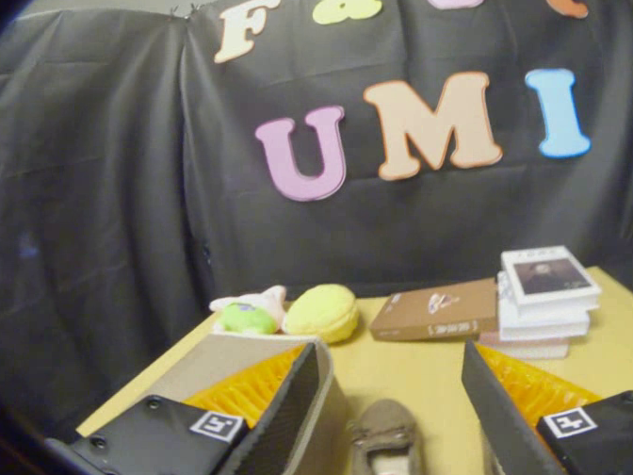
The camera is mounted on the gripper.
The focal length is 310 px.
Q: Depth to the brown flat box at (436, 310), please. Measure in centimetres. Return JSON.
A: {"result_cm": 58.9}
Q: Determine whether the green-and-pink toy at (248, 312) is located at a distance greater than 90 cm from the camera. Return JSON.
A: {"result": false}
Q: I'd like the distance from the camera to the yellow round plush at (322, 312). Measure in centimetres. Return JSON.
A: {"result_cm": 63.4}
